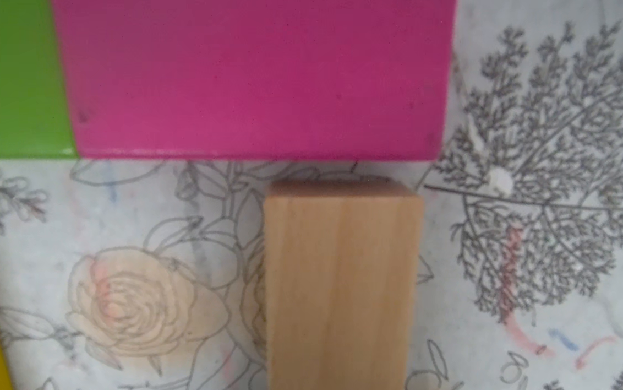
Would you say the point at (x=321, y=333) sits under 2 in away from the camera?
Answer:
no
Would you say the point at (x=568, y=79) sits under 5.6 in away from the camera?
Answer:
yes
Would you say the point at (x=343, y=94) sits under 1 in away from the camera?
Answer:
no
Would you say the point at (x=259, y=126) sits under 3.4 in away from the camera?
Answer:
yes
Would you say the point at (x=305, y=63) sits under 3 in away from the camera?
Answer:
yes
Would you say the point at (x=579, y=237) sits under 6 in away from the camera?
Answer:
yes
